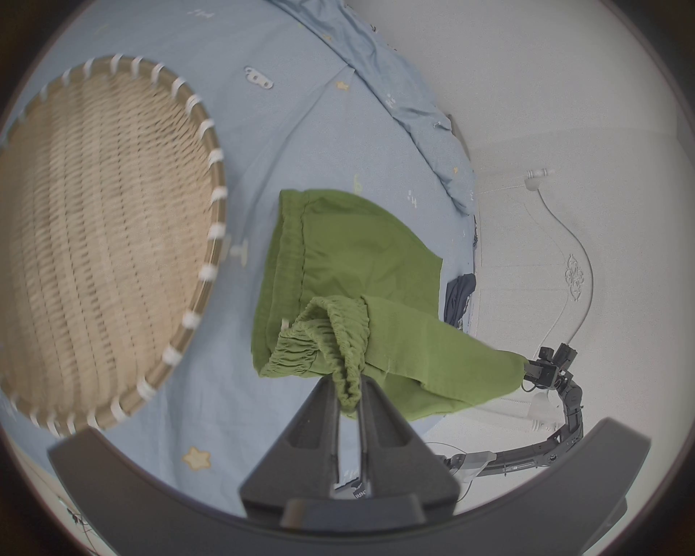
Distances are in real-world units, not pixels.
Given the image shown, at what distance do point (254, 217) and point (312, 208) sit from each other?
0.073m

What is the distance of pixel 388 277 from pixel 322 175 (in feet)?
0.671

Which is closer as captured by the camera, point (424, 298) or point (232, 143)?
point (232, 143)

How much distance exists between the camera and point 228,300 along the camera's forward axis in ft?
0.550

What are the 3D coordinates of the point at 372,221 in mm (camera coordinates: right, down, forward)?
(42, -96, 311)

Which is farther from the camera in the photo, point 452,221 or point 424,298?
point 452,221

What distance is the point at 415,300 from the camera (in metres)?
0.420

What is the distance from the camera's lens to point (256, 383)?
183 mm

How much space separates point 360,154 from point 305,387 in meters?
0.393

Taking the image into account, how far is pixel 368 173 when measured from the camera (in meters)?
0.325

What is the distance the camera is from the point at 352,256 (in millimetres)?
272

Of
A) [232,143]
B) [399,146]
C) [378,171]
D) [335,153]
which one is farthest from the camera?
[399,146]

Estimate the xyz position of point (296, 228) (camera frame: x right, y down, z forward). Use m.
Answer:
(-0.056, -0.055, 0.201)

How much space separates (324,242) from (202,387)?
21.5 centimetres

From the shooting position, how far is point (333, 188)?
0.869ft

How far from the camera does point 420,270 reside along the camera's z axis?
1.471 feet

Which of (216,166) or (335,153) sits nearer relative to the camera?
(216,166)

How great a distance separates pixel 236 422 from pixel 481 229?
1342 millimetres

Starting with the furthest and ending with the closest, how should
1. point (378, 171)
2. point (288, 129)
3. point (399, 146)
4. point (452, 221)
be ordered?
point (452, 221)
point (399, 146)
point (378, 171)
point (288, 129)

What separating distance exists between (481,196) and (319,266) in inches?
53.06

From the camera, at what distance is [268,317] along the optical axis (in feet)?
0.597

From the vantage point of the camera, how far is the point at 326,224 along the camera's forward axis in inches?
9.51

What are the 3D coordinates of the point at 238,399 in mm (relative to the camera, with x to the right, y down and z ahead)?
(-120, 132, 166)
